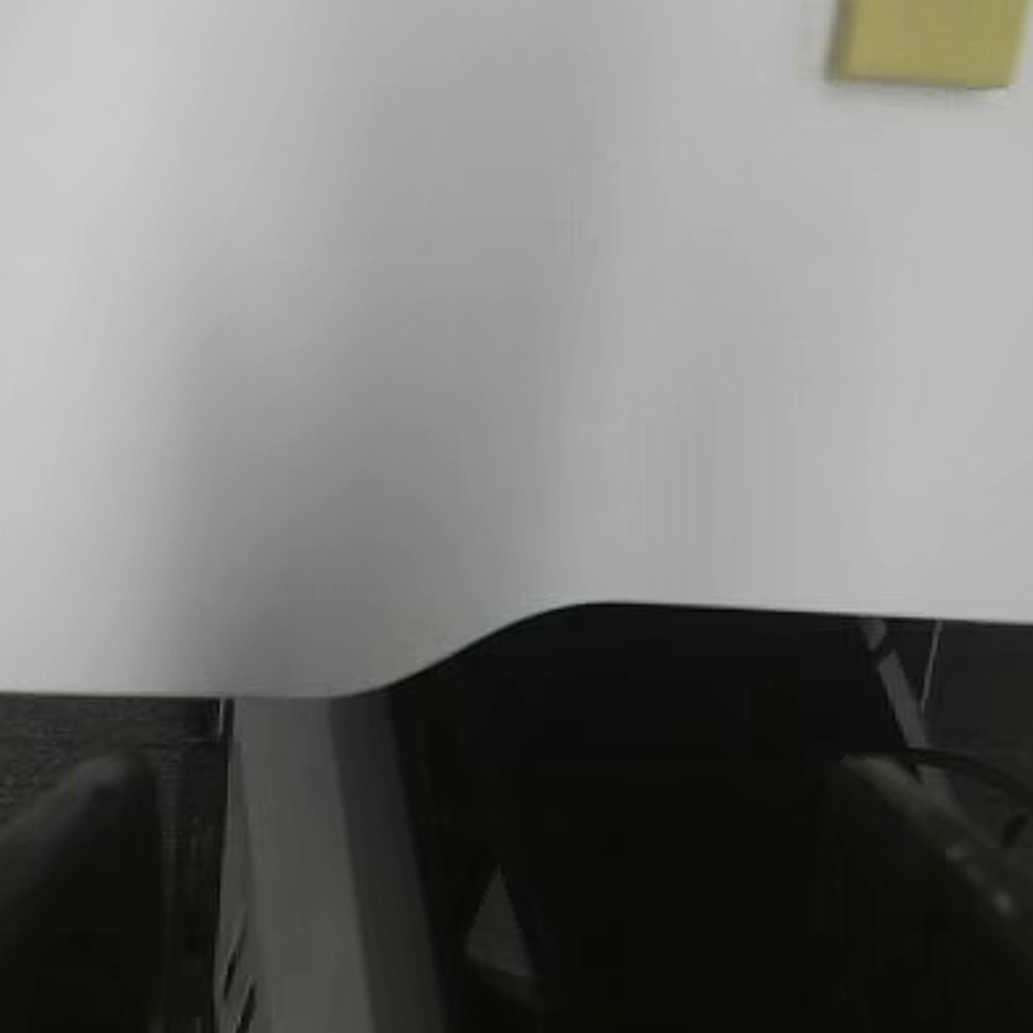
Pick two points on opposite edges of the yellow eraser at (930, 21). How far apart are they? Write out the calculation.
Physical span ≈ 3.2 cm
Endpoints: (840, 15), (1023, 28)
Span in the image = √((1023 − 840)² + (28 − 15)²) = 183 px
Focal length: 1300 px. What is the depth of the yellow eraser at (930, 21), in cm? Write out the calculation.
Depth = focal length × physical span ÷ span in the image = 1300 × 3.2 ÷ 183 = 22.7 cm
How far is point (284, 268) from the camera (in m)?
0.236
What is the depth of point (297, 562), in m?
0.252
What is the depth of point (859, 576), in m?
0.268
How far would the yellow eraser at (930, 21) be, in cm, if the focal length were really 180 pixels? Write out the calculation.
Depth = focal length × physical span ÷ span in the image = 180 × 3.2 ÷ 183 = 3.1 cm
